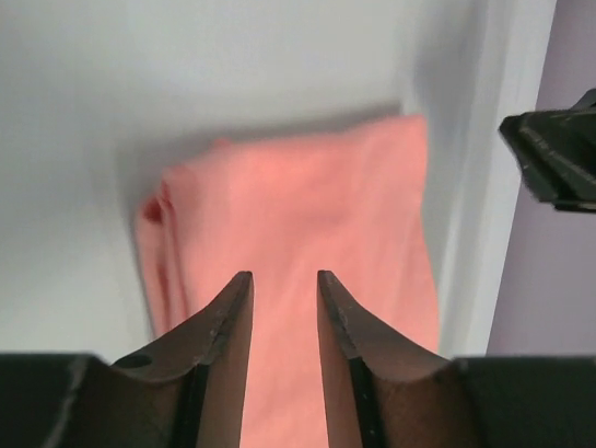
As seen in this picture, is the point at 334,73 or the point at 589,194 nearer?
the point at 334,73

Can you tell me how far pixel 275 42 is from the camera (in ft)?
0.639

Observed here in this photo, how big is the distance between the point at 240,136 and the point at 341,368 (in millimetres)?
131

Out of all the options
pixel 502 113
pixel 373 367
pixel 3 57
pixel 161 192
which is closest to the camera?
pixel 373 367

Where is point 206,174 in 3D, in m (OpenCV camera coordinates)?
(-0.036, -0.019, 0.166)

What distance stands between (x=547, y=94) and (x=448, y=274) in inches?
13.75

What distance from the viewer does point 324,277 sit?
138mm

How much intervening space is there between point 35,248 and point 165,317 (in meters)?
0.059

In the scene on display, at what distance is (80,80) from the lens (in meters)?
0.133

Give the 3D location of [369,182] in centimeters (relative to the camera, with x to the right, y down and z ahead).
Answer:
(4.3, -2.5, 26.3)

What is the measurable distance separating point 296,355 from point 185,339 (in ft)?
0.539

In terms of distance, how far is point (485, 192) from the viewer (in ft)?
1.691

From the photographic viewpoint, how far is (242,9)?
17.6 centimetres

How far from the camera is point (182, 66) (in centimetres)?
16.0

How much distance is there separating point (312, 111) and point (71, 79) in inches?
4.87

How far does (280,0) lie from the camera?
7.53 inches

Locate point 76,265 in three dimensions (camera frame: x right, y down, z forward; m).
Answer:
(-0.077, 0.014, 0.146)

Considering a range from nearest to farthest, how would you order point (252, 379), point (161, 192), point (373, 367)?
1. point (373, 367)
2. point (161, 192)
3. point (252, 379)

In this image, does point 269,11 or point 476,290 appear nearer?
point 269,11

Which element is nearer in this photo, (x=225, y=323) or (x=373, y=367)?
(x=373, y=367)

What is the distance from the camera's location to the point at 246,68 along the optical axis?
18.5cm

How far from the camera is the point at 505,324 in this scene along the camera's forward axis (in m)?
0.757

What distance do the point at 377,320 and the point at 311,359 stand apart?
0.164m
